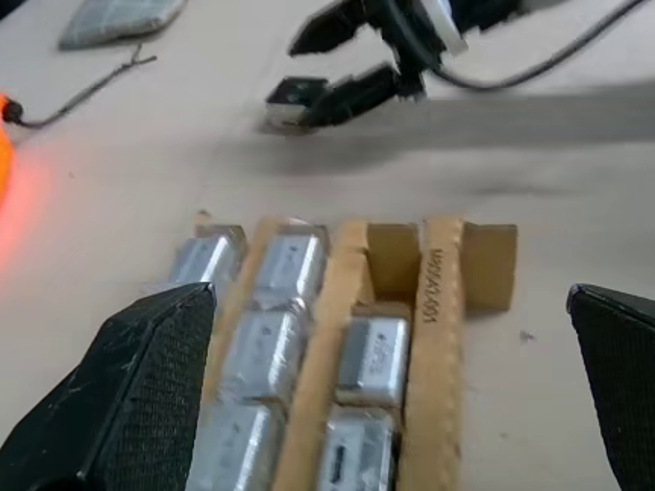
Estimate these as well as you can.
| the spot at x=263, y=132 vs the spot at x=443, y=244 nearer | The spot at x=443, y=244. |
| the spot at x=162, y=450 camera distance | 3.0 inches. |
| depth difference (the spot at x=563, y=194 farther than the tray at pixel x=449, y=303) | 3.5 inches. |
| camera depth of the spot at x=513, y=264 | 10.6 inches. |
